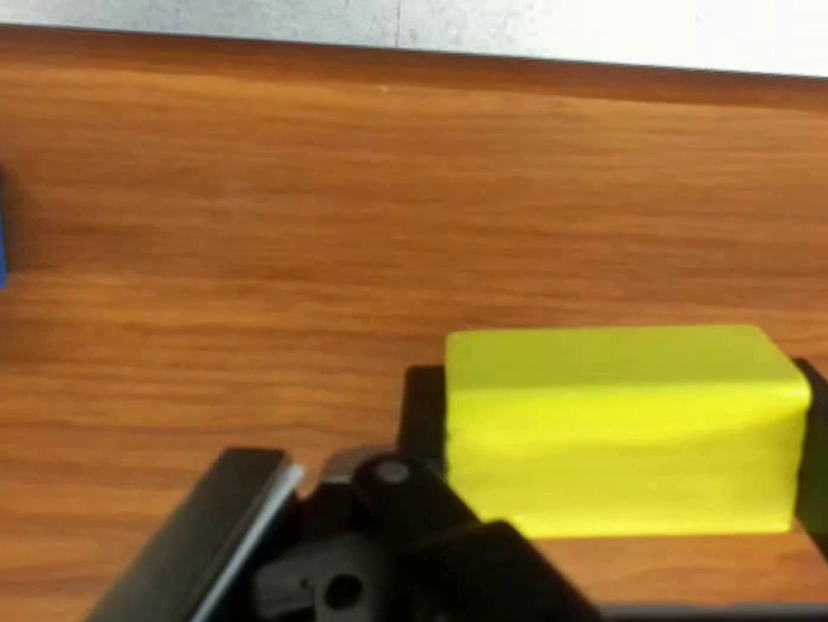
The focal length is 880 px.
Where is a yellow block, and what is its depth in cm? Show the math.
Pixel: (621, 472)
Edges: (625, 327), (630, 536)
Size in pixels = √((630 − 625)² + (536 − 327)²) = 209 px
Real size ≈ 3.9 cm
Depth = focal length × real size ÷ size in pixels = 880 × 3.9 ÷ 209 = 16.4 cm
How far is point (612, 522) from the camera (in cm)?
15.4
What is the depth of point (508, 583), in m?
0.091
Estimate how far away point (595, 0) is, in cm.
96.3
